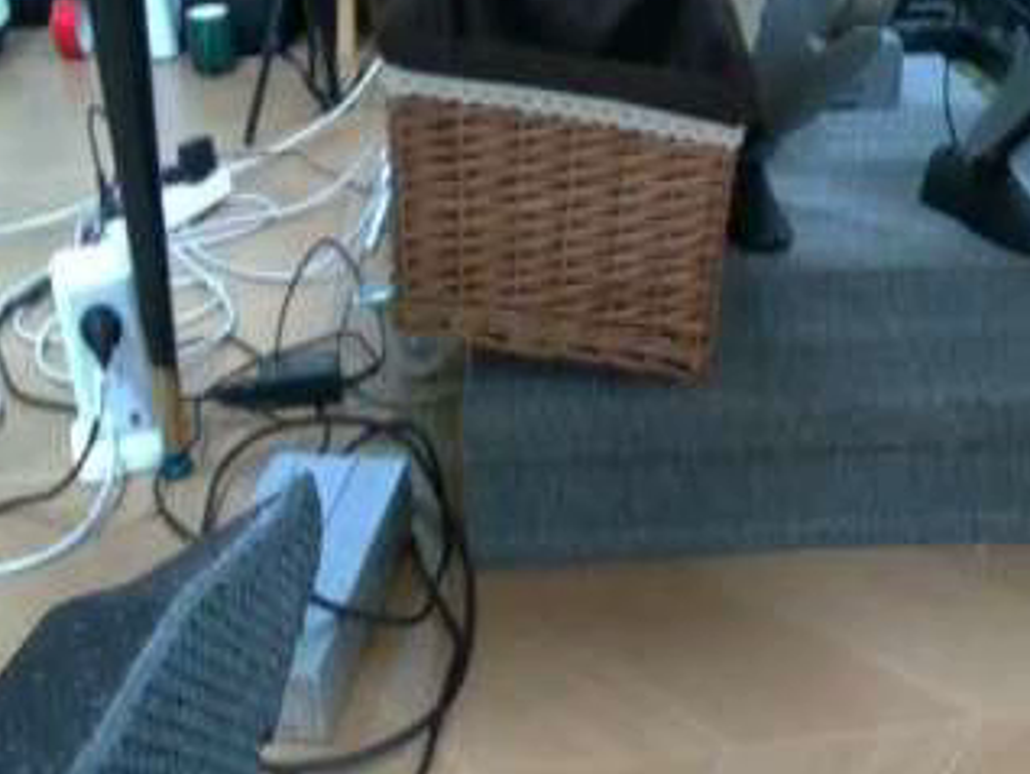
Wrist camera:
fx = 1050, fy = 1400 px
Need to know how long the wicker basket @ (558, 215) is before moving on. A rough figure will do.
29 centimetres

